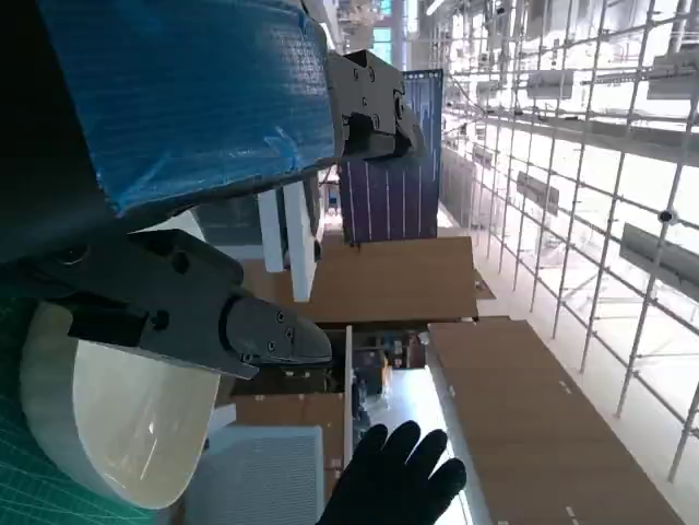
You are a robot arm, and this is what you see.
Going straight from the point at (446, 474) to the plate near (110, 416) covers two hundred seventy-two millimetres.
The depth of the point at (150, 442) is three hundred eighty millimetres.
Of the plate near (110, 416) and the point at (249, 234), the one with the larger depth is the point at (249, 234).
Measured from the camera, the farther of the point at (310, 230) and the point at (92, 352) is the point at (310, 230).
